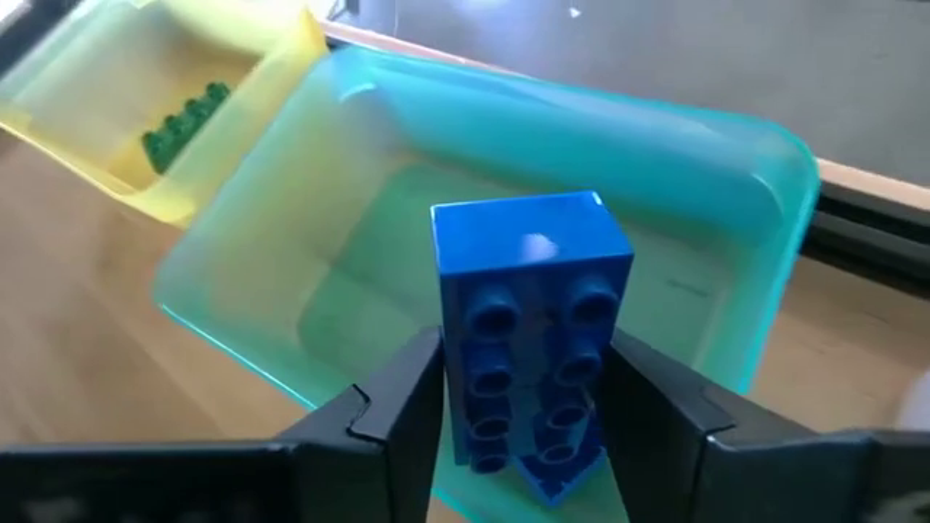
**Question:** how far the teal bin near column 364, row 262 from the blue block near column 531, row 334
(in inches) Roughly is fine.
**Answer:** 6 in

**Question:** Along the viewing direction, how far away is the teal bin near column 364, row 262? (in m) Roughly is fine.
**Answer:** 0.23 m

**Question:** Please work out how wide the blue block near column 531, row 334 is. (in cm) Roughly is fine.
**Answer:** 3 cm

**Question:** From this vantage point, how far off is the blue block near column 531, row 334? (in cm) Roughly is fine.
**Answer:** 8 cm

